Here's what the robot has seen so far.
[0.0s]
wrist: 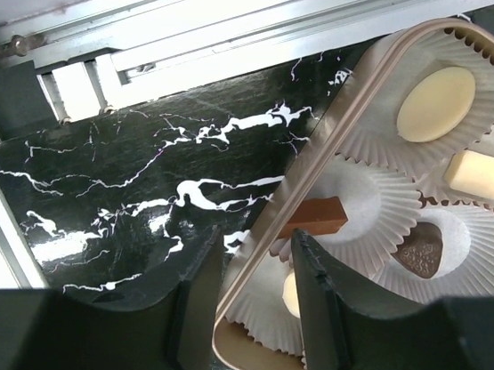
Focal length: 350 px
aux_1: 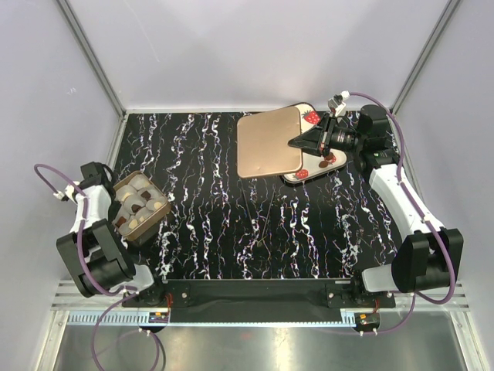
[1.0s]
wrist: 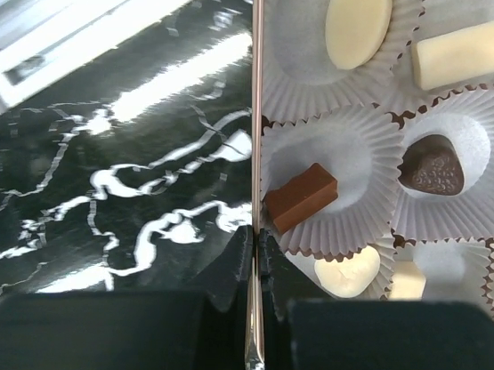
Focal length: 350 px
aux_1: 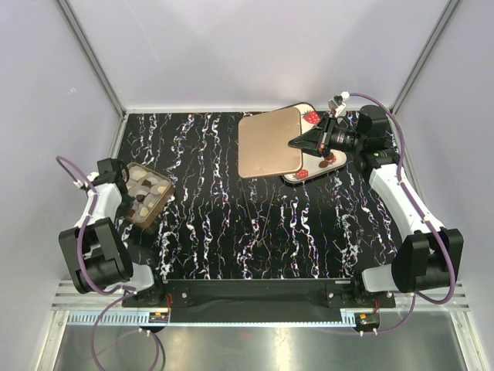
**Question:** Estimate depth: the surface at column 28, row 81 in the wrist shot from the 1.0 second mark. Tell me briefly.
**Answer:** Around 7.9 in.

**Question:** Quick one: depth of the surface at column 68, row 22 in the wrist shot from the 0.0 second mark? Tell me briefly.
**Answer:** Maybe 9.4 in.

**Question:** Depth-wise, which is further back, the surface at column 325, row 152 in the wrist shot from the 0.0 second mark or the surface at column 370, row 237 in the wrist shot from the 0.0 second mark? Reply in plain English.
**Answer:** the surface at column 370, row 237 in the wrist shot from the 0.0 second mark

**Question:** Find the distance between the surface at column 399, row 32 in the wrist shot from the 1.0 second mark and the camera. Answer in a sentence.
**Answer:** Its depth is about 5.2 in.

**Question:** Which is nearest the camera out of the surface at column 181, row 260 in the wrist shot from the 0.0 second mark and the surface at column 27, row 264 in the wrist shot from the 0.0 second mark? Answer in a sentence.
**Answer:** The nearer one is the surface at column 181, row 260 in the wrist shot from the 0.0 second mark.

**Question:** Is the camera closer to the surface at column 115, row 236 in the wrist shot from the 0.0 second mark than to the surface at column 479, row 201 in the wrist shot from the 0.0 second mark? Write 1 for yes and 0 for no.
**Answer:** 0

